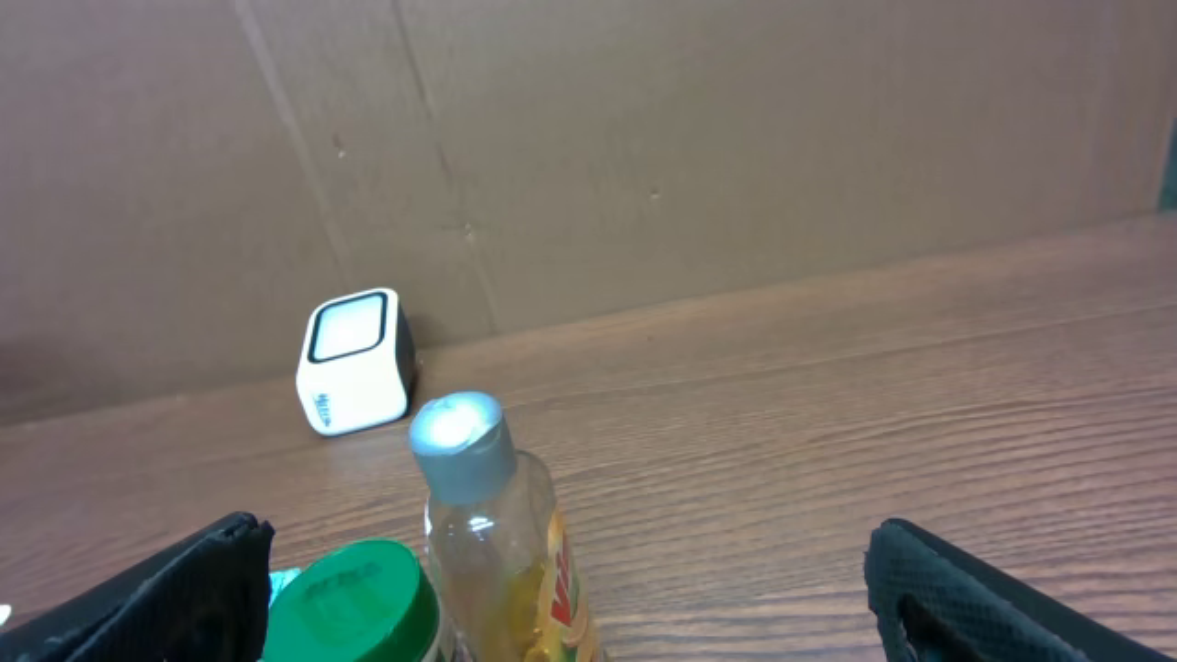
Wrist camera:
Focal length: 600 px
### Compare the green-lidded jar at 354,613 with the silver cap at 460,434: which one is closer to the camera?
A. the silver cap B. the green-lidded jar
A. the silver cap

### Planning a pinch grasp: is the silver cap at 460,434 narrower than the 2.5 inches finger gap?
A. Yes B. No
A. Yes

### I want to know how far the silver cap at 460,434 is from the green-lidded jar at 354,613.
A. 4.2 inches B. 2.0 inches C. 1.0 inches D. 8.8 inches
A. 4.2 inches

